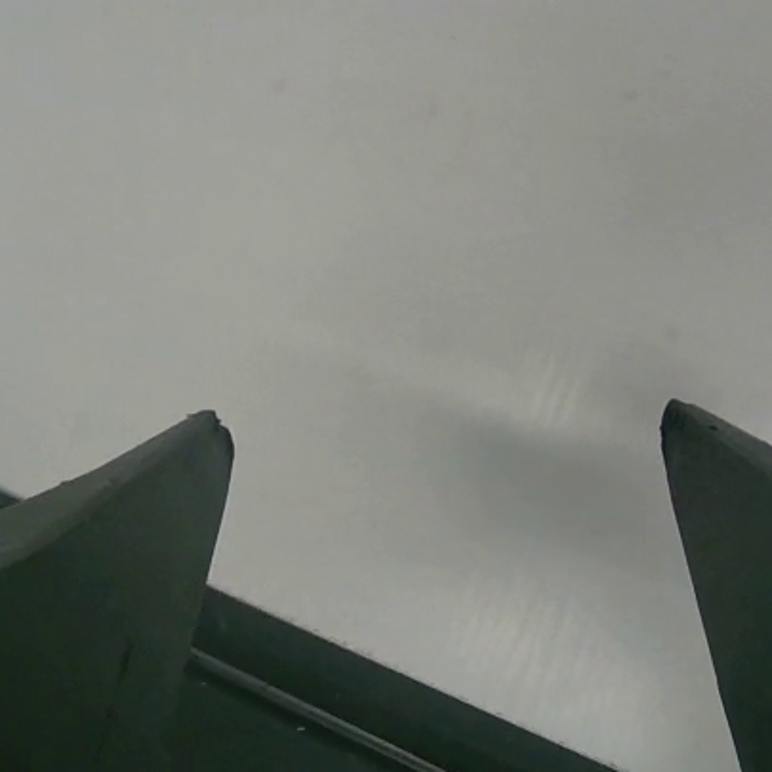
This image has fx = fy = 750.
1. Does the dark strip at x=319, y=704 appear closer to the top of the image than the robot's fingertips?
No
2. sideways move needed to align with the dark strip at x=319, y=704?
Left 0.055 metres
